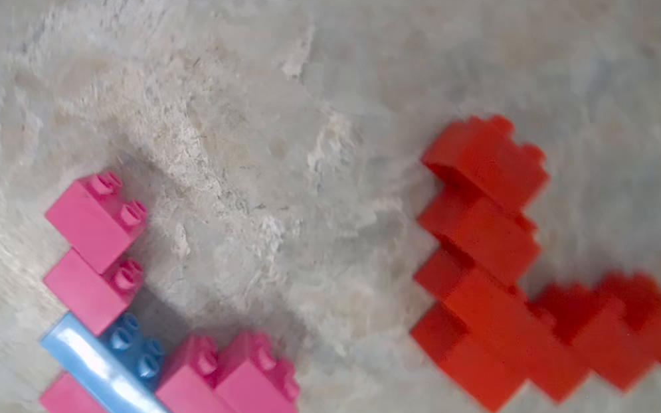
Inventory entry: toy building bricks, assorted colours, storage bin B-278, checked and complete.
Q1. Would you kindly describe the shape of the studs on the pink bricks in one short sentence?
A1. The studs are round and cylindrical.

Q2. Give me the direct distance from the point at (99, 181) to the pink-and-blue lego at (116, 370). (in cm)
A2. roughly 7.3 cm

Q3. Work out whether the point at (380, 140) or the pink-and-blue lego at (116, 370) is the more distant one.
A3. the point at (380, 140)

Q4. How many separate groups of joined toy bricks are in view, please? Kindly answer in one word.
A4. Two

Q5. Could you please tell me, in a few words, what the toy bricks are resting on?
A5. A rough grey surface

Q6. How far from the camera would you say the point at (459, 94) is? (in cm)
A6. roughly 21.1 cm

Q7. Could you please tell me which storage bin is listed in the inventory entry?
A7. The storage bin listed is B-278.

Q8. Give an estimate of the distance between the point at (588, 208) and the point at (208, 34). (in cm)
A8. roughly 18.1 cm

